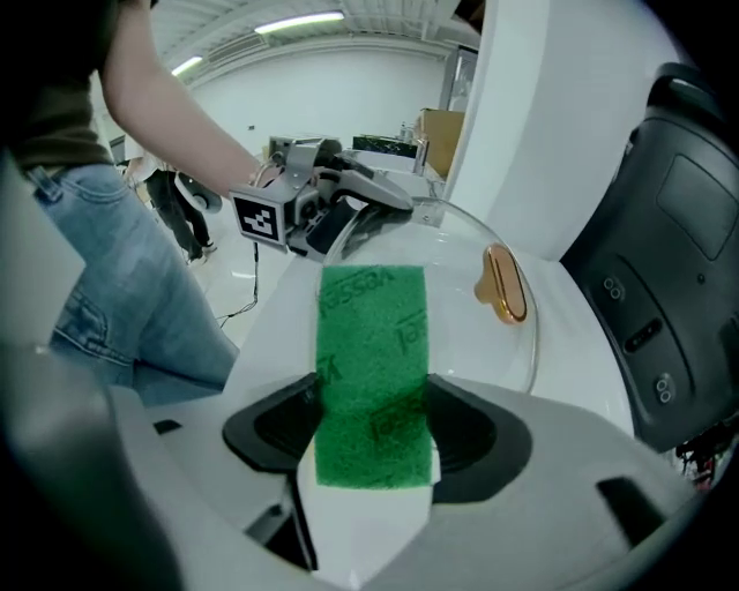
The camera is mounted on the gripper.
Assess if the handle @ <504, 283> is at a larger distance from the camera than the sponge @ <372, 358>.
Yes
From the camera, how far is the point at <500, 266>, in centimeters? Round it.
Judging by eye, the point at <500, 266> is 12 centimetres from the camera.
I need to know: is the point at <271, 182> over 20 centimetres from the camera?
No
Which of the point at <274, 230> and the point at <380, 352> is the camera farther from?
Between the point at <274, 230> and the point at <380, 352>, the object deeper in the scene is the point at <274, 230>.
